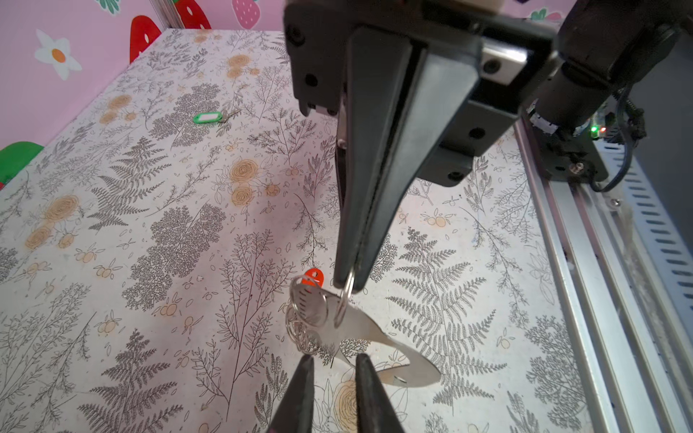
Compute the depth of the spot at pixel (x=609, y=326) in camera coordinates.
Its depth is about 223 mm.

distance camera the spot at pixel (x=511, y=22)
Roughly 86 mm.

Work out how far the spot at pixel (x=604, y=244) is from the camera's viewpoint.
Somewhere near 260 mm.

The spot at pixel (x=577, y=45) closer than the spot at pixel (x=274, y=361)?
No

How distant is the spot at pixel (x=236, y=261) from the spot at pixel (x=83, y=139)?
The distance is about 357 mm.

